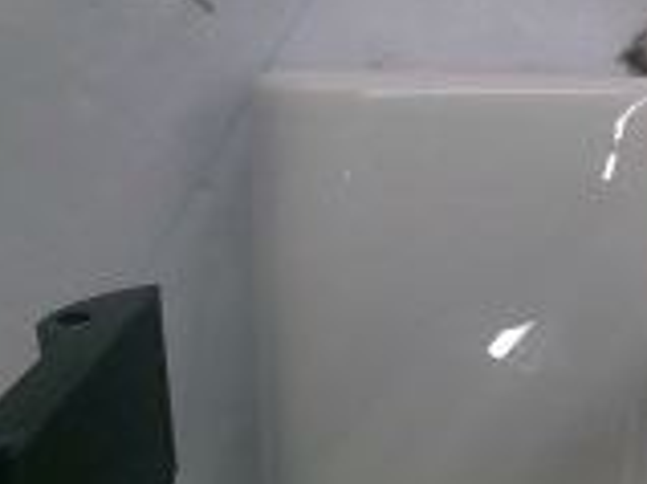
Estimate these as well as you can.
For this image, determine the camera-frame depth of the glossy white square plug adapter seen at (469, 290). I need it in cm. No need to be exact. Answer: 9 cm.
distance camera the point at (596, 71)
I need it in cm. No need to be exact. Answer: 11 cm.
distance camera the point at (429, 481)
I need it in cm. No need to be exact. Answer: 9 cm.
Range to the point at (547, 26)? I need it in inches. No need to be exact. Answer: 4 in.
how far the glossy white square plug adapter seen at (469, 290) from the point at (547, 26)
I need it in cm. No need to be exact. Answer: 4 cm.
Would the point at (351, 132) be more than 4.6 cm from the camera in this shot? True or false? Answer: True.
